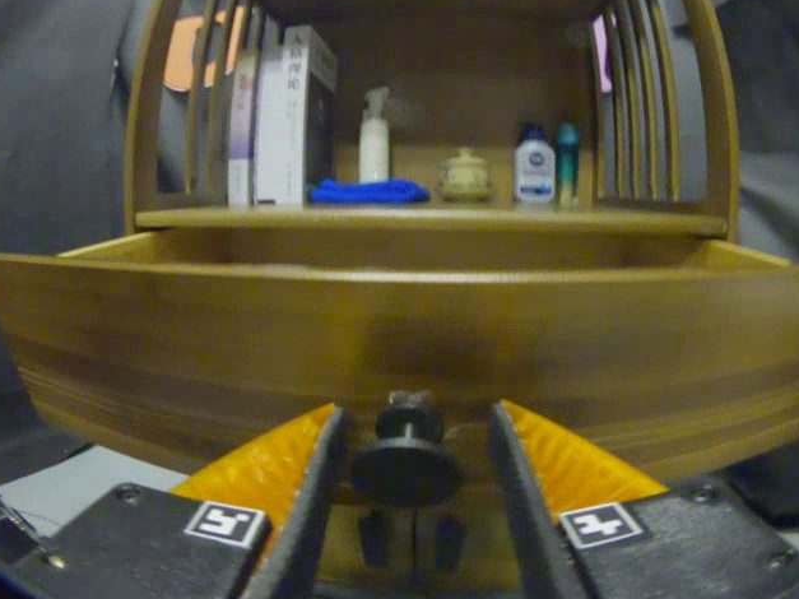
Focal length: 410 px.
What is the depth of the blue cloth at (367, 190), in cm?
52.6
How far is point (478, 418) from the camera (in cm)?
14.8
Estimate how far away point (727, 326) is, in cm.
13.9
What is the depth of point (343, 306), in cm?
13.8
